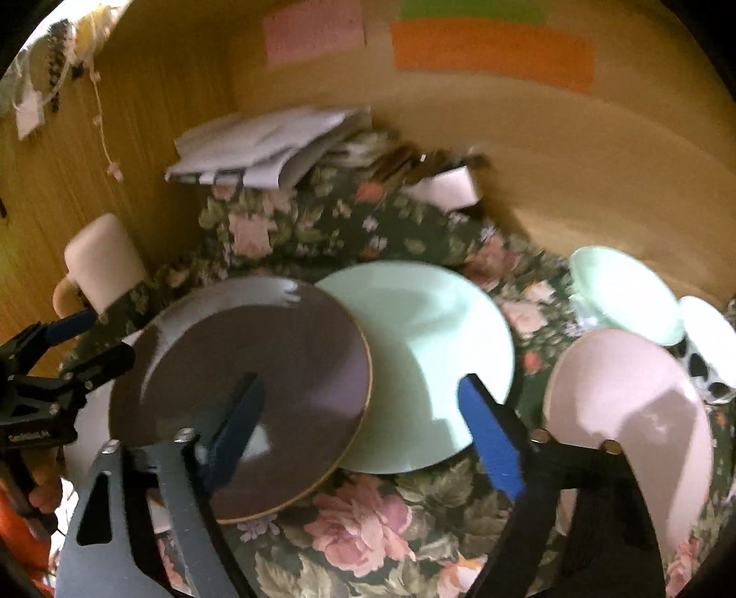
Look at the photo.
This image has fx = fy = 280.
closest to cam between the surface at [477, 328] and the surface at [303, 225]? Use a full sentence.
Answer: Comparing the surface at [477, 328] with the surface at [303, 225], the nearer to the camera is the surface at [477, 328].
closest to cam between the surface at [256, 237] and the surface at [587, 431]? Use a full sentence.
Answer: Comparing the surface at [256, 237] with the surface at [587, 431], the nearer to the camera is the surface at [587, 431].
closest to cam between the surface at [360, 291] and the surface at [522, 449]? Use a full sentence.
Answer: Comparing the surface at [360, 291] with the surface at [522, 449], the nearer to the camera is the surface at [522, 449].
please estimate depth for the surface at [355, 91]
Use a full sentence.
Answer: The camera sees the surface at [355, 91] at a depth of 10.3 in.
Please compute the straight-line distance between the surface at [477, 328] and the surface at [522, 449]. Use a full sentence.
Answer: The segment joining the surface at [477, 328] and the surface at [522, 449] has a length of 6.0 in.
